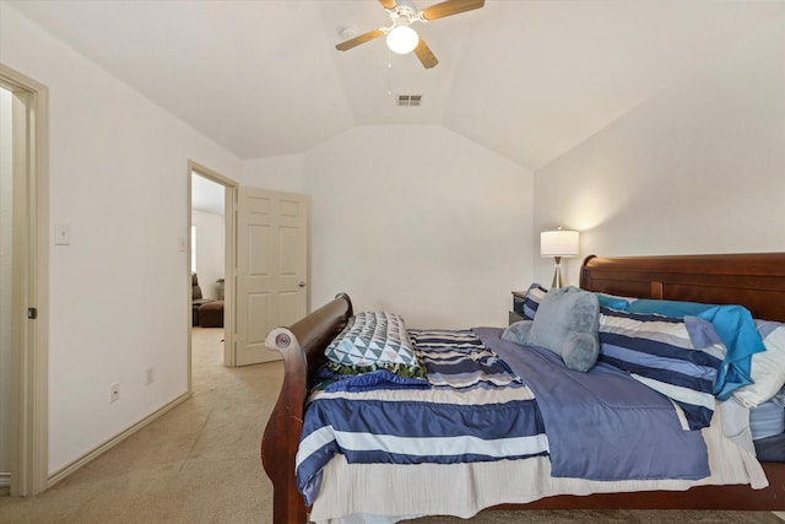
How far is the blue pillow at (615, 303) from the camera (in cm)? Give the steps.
Opposite edges: (596, 293), (634, 300)
True size ≈ 24.3 cm
Size in the image = √((634 - 596)² + (300 - 293)²) = 39 px
Focal length ≈ 320 px
Depth = focal length × true size / size in the image = 320 × 24.3 / 39 = 199.4 cm
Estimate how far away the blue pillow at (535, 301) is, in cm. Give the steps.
Opposite edges: (541, 284), (524, 315)
True size ≈ 26.3 cm
Size in the image = √((541 - 524)² + (315 - 284)²) = 35 px
Depth = focal length × true size / size in the image = 320 × 26.3 / 35 = 240.5 cm
